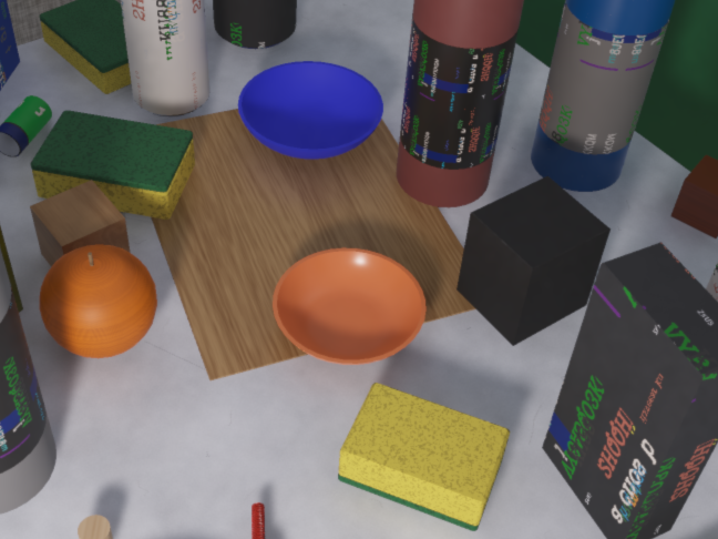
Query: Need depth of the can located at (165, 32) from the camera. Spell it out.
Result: Eighty-two centimetres.
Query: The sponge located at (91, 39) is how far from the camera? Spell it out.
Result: Ninety-one centimetres.
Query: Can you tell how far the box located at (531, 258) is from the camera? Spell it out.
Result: Sixty-eight centimetres.
